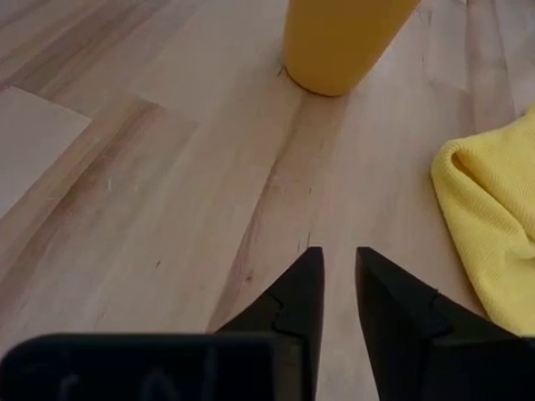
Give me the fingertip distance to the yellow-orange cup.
15.6 centimeters
